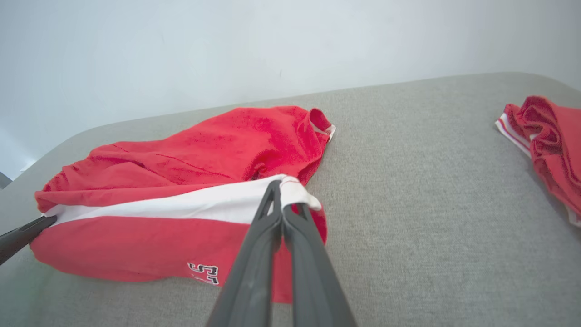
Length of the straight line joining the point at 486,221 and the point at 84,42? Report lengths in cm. 87.2 cm
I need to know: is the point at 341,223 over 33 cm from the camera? no
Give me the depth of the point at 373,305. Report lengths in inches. 6.1 in or so.
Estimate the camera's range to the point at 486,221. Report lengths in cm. 17.6 cm from the camera.
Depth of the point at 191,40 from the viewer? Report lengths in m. Approximately 0.524 m.
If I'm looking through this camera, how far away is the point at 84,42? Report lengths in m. The depth is 0.540 m.
